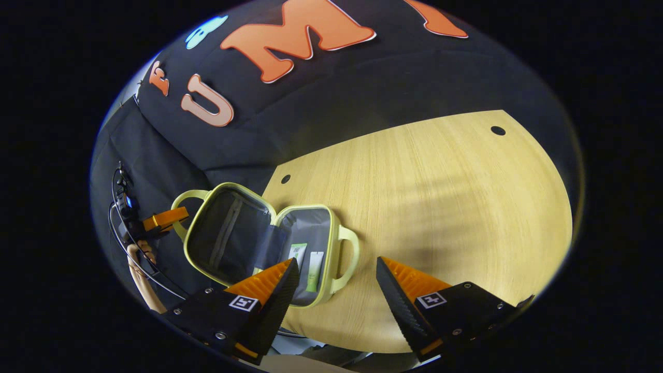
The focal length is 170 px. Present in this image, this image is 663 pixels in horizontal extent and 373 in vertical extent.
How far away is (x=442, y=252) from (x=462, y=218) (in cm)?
8.9

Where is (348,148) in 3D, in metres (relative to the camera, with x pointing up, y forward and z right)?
(0.184, 0.613, 0.068)

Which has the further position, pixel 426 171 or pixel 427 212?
pixel 426 171

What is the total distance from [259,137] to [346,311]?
74.4 centimetres

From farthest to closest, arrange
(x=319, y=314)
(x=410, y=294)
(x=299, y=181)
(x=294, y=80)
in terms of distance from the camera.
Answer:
(x=299, y=181) > (x=294, y=80) > (x=319, y=314) > (x=410, y=294)

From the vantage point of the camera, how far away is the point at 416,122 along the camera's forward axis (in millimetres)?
498

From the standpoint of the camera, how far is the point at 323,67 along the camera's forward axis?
1.093ft

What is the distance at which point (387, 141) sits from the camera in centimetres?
52.4

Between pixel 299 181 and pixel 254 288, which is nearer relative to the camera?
pixel 254 288

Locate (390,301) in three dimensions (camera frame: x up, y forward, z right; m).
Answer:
(-0.096, 0.095, 0.045)

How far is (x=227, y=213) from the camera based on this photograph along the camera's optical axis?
36.7 centimetres

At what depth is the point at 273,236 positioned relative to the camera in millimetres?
429

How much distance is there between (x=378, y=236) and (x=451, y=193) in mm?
201

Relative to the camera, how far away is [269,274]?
0.11 m

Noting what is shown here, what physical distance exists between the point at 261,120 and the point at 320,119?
0.23 metres

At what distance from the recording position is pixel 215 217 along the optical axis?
1.102 feet

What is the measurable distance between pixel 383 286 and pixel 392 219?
0.25 metres

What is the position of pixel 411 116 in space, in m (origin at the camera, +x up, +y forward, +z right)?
(0.285, 0.458, 0.267)

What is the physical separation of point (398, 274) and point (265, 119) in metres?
0.65

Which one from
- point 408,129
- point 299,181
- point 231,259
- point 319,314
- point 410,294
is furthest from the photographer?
point 299,181

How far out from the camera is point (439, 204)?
0.31m

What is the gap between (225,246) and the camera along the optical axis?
0.34m

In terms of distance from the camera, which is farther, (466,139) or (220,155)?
(220,155)
